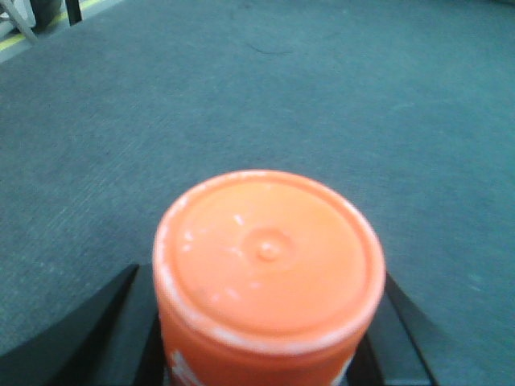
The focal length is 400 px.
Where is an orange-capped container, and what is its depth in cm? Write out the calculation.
Pixel: (269, 264)
Endpoints: (154, 278), (384, 278)
Size in pixels = 384 - 154 = 230 px
Real size ≈ 4.3 cm
Distance = focal length · real size / size in pixels = 400 · 4.3 / 230 = 7.5 cm
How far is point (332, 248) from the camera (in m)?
0.08
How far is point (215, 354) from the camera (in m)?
0.07
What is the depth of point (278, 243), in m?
0.08
